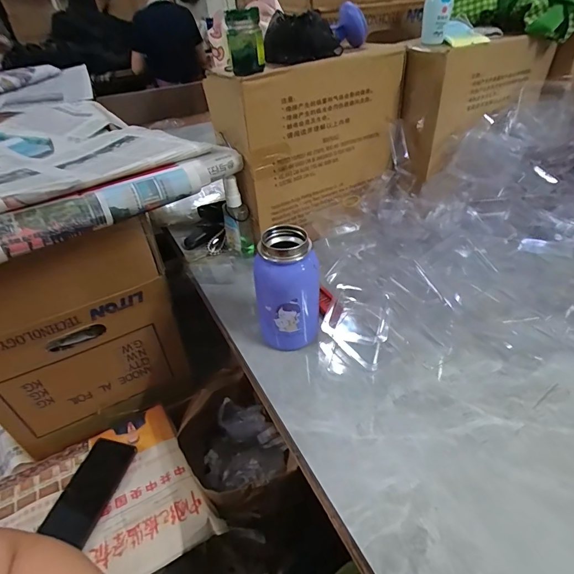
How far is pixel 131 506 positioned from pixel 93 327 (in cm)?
28.8

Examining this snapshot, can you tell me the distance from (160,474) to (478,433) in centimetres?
51.0

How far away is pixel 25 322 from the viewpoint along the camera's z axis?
55.2cm

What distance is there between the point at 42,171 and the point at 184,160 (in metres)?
0.24

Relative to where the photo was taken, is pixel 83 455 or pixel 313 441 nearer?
pixel 313 441

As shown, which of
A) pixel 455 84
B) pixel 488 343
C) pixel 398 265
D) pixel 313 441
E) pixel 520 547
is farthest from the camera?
pixel 455 84

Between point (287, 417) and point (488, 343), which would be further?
point (488, 343)

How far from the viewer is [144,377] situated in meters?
0.73

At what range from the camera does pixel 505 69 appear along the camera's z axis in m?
0.61

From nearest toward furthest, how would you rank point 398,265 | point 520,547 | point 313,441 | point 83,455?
point 520,547 → point 313,441 → point 398,265 → point 83,455

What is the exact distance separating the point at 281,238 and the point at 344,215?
25.7 cm

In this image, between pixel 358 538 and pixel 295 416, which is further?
pixel 295 416

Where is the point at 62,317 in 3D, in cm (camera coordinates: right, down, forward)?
(-34.2, 4.6, 57.6)

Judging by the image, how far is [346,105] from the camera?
0.57 metres

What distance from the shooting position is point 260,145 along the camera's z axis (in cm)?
52.2

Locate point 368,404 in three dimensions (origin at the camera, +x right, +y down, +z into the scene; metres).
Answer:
(0.087, 0.126, 0.404)

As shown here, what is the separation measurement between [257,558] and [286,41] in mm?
1062

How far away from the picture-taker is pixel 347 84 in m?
0.55

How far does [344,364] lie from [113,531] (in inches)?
17.56

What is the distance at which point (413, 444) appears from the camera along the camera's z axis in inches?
14.56

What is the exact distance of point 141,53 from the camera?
2.27 meters

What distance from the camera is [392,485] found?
0.34 meters

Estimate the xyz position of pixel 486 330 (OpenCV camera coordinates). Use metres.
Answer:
(0.252, 0.055, 0.477)
